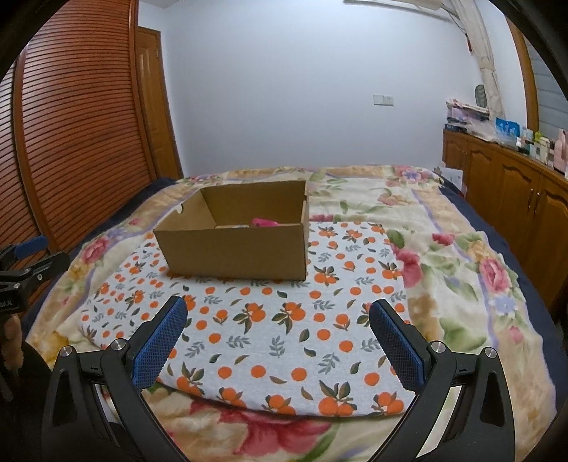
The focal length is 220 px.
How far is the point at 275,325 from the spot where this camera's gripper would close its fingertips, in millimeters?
233

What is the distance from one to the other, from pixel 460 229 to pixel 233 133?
6.207ft

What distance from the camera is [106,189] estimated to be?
0.748 m

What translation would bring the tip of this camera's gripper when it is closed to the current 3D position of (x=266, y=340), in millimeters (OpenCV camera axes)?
(-18, 125, 182)

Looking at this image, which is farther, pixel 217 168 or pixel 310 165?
pixel 217 168

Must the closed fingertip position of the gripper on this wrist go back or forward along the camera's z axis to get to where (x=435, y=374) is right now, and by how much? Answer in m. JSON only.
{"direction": "back", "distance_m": 0.081}

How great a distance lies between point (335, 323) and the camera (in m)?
0.322

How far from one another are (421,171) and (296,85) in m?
1.245

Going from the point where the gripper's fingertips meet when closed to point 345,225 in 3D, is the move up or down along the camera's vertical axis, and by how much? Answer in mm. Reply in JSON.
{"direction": "up", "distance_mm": 65}

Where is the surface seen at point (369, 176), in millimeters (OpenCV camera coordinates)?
(445, -286, 973)

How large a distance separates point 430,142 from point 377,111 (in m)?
0.572

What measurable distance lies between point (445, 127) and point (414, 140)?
1.195ft

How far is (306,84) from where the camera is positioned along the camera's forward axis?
1.495 meters

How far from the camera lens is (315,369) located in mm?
259

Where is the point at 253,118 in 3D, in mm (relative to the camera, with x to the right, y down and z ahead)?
(-217, -1037, 1740)

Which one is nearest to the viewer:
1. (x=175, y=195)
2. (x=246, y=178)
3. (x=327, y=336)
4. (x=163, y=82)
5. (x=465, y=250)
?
(x=327, y=336)

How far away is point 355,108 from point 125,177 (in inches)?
68.17

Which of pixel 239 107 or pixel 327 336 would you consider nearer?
pixel 327 336

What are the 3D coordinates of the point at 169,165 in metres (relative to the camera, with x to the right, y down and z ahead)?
(-1.075, -0.690, 1.893)

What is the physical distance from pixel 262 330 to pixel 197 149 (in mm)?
2095

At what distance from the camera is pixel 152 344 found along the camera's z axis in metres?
0.070

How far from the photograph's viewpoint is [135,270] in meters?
0.498

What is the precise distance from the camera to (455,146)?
1.238 meters

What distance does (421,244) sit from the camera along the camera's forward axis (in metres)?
0.480

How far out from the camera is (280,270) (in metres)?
0.410

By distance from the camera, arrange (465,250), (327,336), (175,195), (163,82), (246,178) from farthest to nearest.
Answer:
(163,82) > (246,178) > (175,195) > (465,250) > (327,336)

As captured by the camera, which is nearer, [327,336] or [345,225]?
[327,336]
